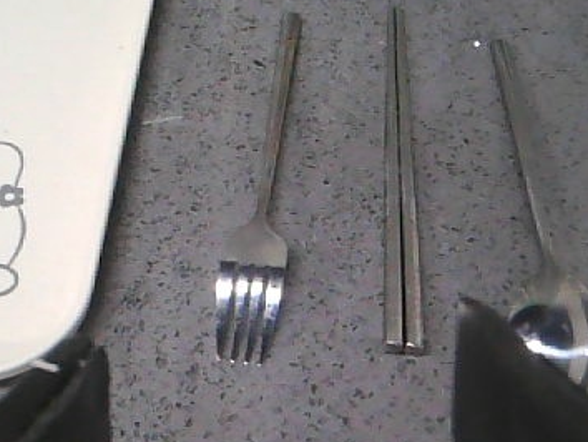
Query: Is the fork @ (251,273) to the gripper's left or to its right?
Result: Left.
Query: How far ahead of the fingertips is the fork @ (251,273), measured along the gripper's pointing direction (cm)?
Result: 17.0 centimeters.
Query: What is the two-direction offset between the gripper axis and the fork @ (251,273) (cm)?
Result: Left 1.1 centimeters; down 7.2 centimeters.
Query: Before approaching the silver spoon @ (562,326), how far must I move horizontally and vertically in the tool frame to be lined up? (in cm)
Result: Right 10.1 centimeters; down 8.7 centimeters.
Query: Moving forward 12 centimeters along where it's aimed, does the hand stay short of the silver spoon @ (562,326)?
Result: Yes.
